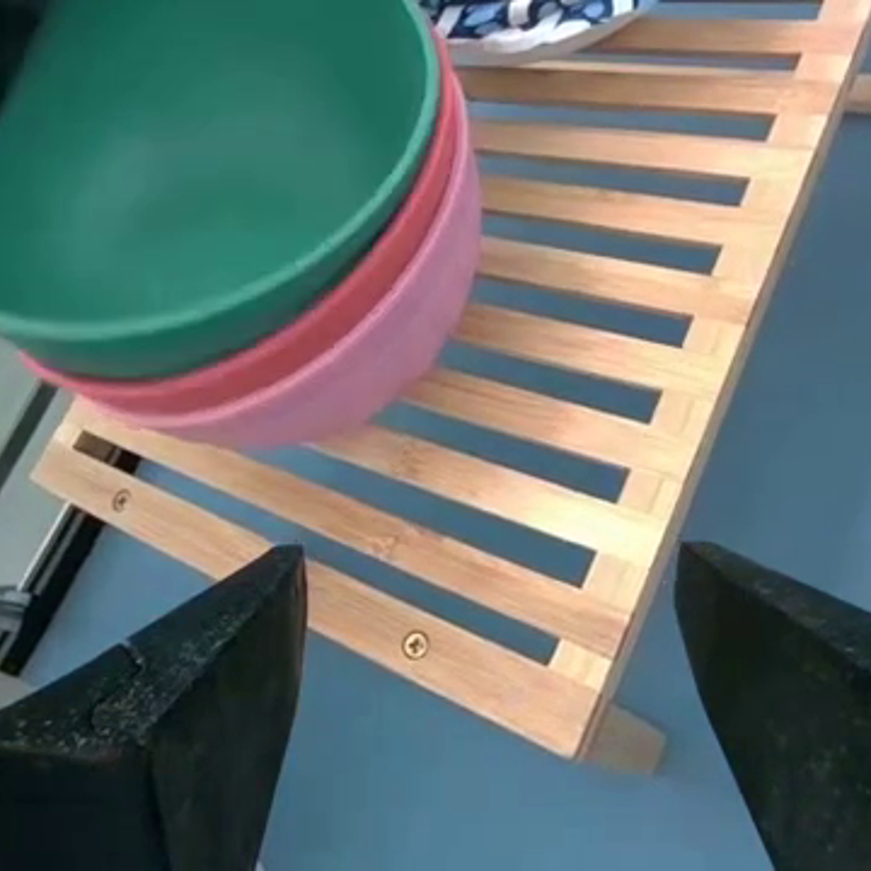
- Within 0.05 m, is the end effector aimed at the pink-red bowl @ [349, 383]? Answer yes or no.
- yes
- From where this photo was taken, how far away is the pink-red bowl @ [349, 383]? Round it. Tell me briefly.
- Somewhere near 0.21 m.
